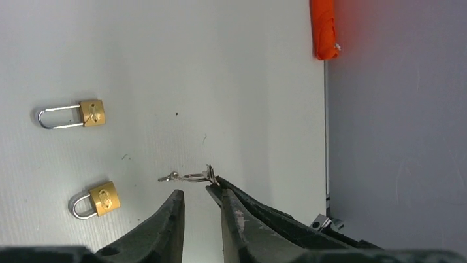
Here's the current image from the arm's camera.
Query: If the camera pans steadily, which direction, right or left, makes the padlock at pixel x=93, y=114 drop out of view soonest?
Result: right
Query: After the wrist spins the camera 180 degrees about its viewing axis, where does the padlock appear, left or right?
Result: right
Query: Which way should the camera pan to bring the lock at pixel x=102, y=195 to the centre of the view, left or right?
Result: left
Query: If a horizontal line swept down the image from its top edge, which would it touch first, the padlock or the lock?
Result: the padlock
